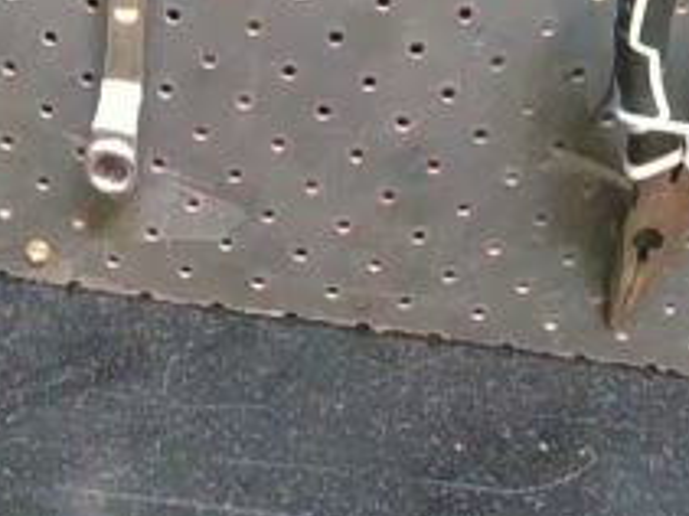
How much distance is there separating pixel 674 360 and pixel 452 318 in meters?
0.081

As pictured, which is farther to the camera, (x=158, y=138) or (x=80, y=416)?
(x=158, y=138)

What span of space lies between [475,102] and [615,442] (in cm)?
11.8

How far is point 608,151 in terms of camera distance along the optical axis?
352 millimetres

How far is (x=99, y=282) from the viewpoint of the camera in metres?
0.373

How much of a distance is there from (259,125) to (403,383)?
9.8 centimetres

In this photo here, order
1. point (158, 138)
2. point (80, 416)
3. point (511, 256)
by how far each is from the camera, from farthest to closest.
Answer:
point (511, 256)
point (158, 138)
point (80, 416)

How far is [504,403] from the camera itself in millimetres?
361

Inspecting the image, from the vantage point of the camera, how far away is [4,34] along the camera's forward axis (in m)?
0.329

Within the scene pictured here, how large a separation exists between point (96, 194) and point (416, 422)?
0.131 metres

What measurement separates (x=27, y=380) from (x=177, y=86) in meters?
0.105

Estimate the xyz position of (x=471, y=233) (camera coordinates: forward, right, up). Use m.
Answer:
(0.366, 0.042, 0.009)

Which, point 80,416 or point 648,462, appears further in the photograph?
point 648,462

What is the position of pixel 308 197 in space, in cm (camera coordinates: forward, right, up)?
(35.9, -1.3, 2.1)

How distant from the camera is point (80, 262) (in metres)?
0.369

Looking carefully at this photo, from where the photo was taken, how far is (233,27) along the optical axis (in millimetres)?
330

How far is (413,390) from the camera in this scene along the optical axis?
0.358m

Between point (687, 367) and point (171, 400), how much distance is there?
18.5 centimetres

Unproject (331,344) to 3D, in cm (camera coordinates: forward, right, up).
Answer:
(37.0, -0.5, -2.9)

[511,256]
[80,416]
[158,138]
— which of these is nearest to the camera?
[80,416]

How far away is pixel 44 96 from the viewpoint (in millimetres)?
339

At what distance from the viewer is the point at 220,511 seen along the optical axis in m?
0.301

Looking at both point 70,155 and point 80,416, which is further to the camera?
point 70,155
